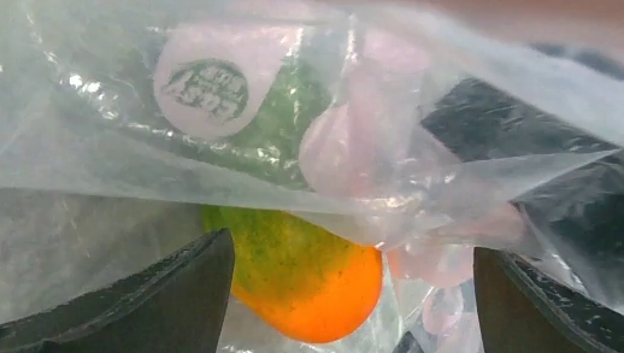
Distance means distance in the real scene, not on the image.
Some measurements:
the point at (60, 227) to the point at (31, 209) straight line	1.0 centimeters
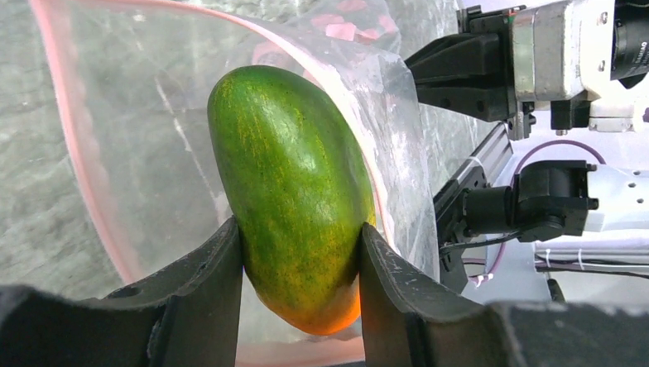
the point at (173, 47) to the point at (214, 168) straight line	8.3 centimeters
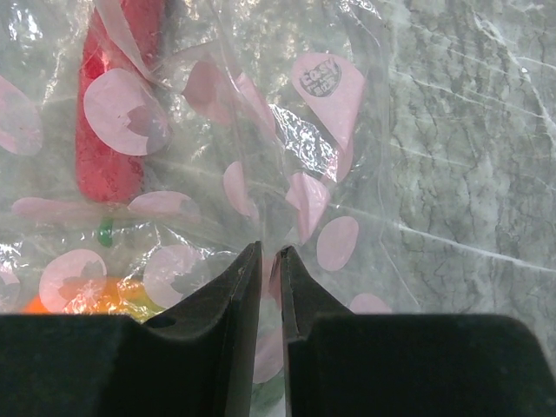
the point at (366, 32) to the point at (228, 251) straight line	12.6 centimeters
